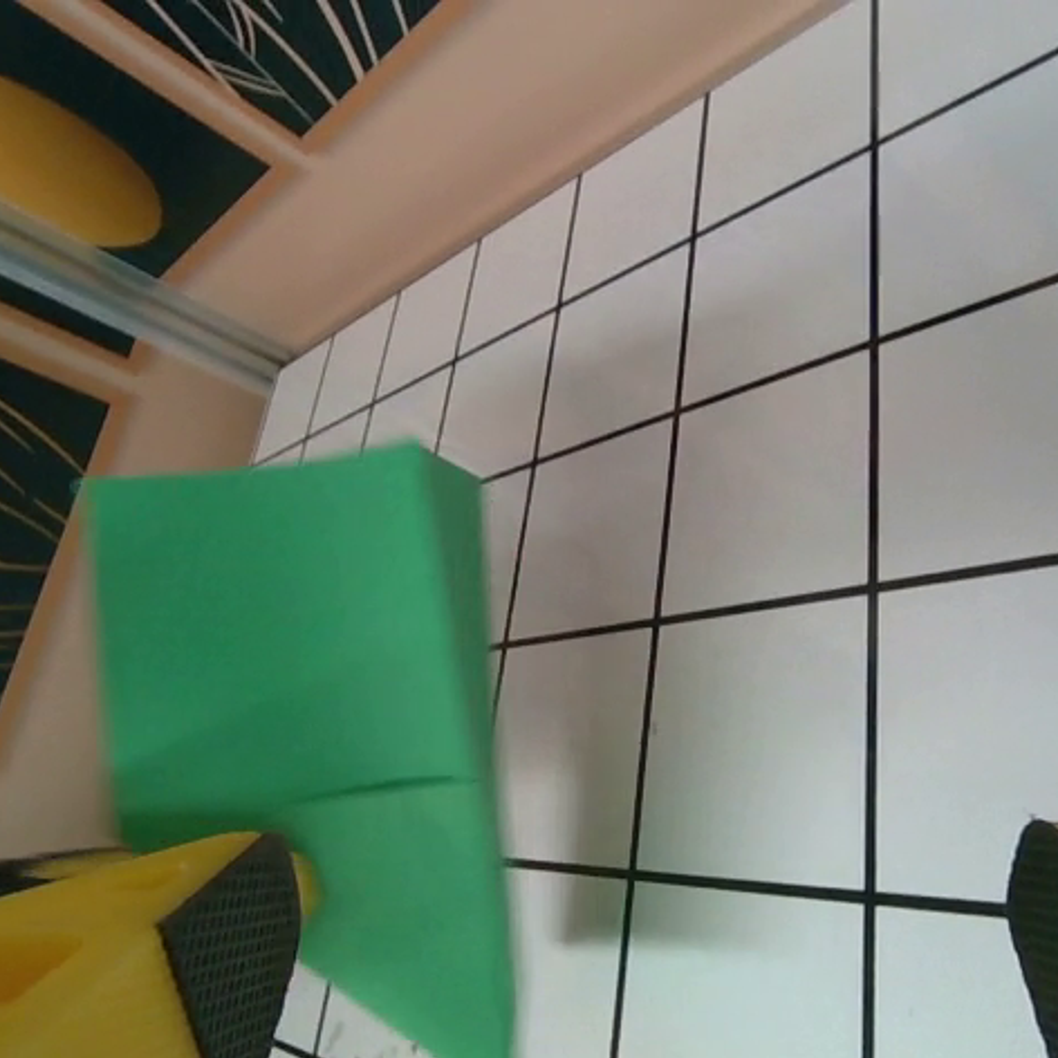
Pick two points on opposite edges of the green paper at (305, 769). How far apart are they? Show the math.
Physical span ≈ 10.4 cm
Opposite edges: (115, 783), (490, 757)
Span in the image = √((490 − 115)² + (783 − 757)²) = 376 px
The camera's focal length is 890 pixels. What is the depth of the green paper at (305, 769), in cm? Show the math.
Depth = focal length × physical span ÷ span in the image = 890 × 10.4 ÷ 376 = 24.6 cm
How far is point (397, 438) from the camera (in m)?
0.59
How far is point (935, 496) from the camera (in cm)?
29.9
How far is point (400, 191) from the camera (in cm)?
62.7
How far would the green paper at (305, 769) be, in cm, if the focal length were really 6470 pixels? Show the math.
Depth = focal length × physical span ÷ span in the image = 6470 × 10.4 ÷ 376 = 179.0 cm
